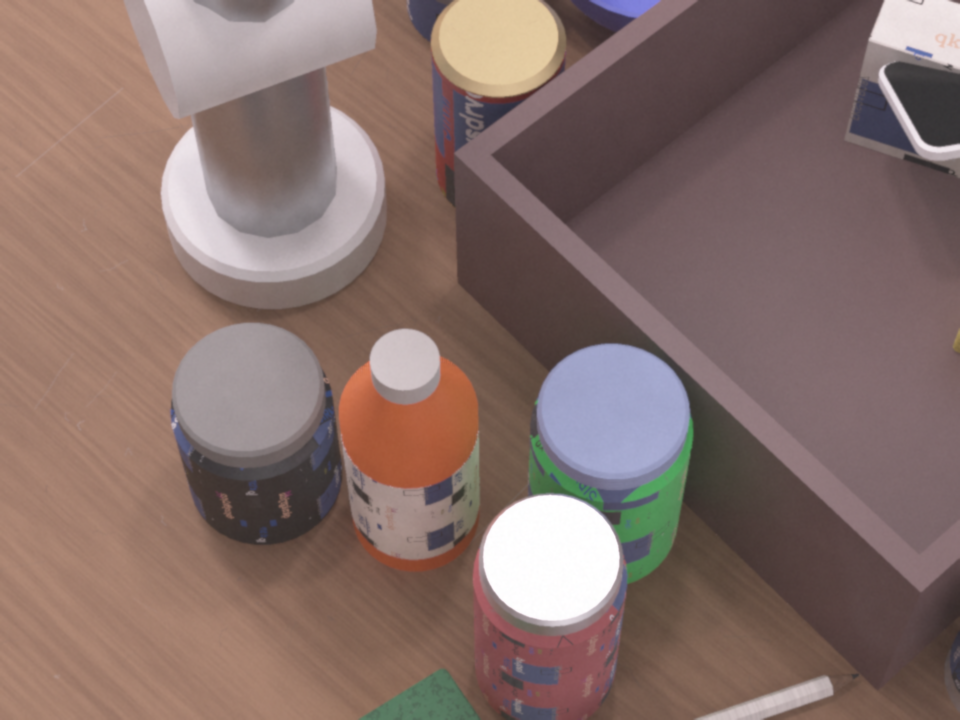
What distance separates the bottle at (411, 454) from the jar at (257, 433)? ~7.6 cm
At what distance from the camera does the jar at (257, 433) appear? ~99.7 cm
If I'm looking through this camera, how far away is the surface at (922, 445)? ~109.9 cm
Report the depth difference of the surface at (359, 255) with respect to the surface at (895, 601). ~17.1 cm
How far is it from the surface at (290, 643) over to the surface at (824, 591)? ~25.3 cm
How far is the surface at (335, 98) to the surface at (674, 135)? ~18.6 cm
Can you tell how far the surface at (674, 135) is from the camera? ~118.4 cm
